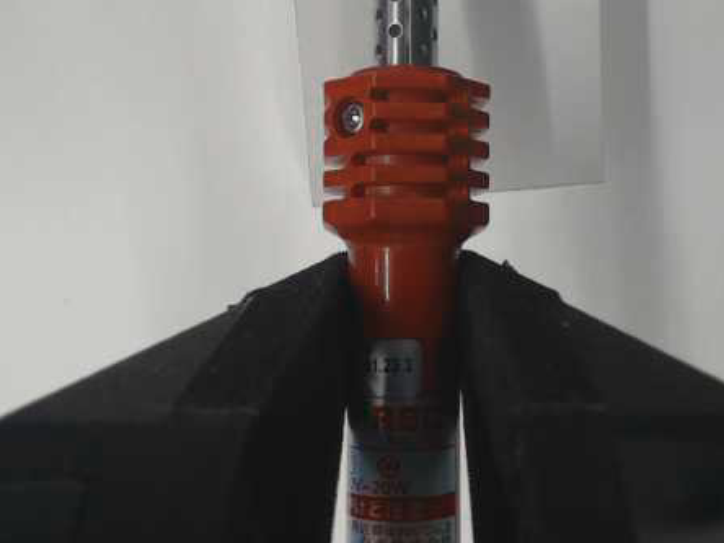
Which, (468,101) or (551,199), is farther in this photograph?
(551,199)

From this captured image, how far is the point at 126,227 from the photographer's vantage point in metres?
0.212

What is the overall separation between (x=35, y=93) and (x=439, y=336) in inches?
4.04

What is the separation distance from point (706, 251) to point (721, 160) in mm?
19

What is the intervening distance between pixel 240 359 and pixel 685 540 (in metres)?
0.046

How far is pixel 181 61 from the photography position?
0.205 meters

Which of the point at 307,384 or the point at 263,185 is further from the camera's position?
the point at 263,185

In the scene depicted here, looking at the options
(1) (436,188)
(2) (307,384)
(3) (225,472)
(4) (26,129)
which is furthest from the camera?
(4) (26,129)

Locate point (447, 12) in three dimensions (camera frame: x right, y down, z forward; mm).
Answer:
(15, -46, 187)

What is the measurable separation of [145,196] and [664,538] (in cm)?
15.9

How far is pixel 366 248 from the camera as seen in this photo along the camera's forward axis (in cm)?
15.0

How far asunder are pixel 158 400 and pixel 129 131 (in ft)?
0.424

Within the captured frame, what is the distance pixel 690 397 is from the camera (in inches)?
3.36

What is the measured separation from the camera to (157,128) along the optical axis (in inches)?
8.19

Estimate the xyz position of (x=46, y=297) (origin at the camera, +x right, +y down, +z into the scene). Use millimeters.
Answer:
(-63, 5, 215)

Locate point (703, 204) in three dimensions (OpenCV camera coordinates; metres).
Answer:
(0.070, -0.014, 0.216)

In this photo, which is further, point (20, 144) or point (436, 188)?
point (20, 144)

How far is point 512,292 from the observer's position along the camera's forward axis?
0.126 m

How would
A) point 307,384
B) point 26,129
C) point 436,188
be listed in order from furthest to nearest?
point 26,129 > point 436,188 > point 307,384

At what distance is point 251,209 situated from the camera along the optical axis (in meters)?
0.212

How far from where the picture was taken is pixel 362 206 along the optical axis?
0.147 m

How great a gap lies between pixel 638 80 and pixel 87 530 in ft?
0.546

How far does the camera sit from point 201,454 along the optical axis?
0.076 metres
